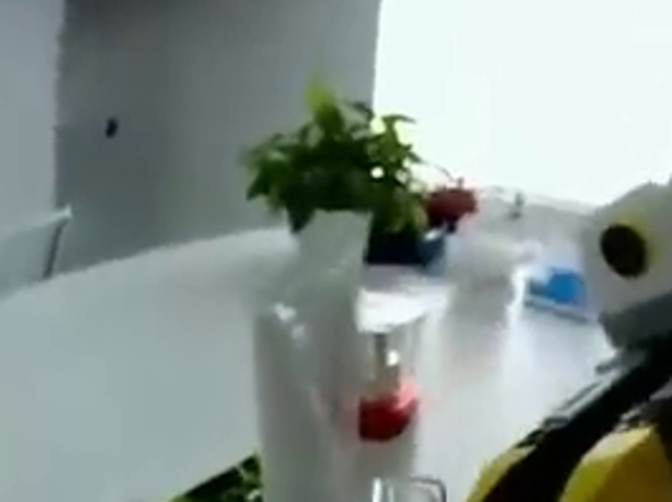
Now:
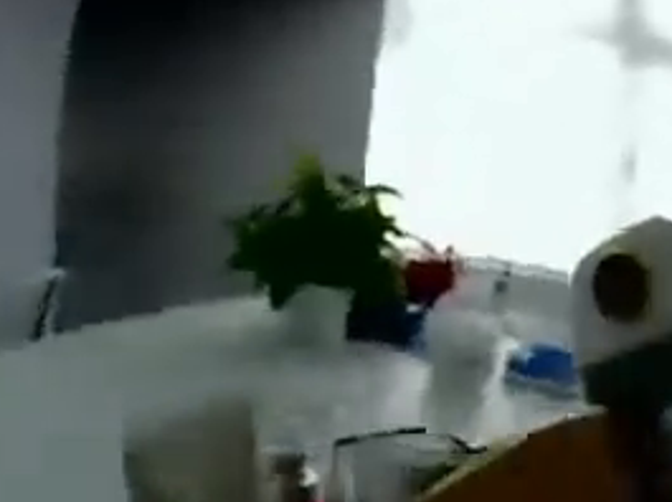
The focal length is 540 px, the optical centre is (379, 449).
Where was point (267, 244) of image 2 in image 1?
[286, 171]
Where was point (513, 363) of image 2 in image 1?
[532, 287]
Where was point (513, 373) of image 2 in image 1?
[532, 297]
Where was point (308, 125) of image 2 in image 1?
[314, 59]
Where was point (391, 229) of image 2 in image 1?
[409, 156]
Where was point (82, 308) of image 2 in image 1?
[89, 246]
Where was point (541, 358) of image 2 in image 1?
[558, 280]
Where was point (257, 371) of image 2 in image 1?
[280, 295]
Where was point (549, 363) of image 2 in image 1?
[565, 286]
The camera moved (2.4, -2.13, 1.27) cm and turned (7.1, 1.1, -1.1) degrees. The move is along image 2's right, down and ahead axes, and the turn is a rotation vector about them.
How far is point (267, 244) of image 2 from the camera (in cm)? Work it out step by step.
Match in image 1: (286, 171)
Lens distortion: too large to triangulate
Estimated depth ≈ 93.5 cm
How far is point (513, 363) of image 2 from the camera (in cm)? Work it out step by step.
Match in image 1: (532, 287)
Lens distortion: too large to triangulate
Estimated depth ≈ 88.6 cm
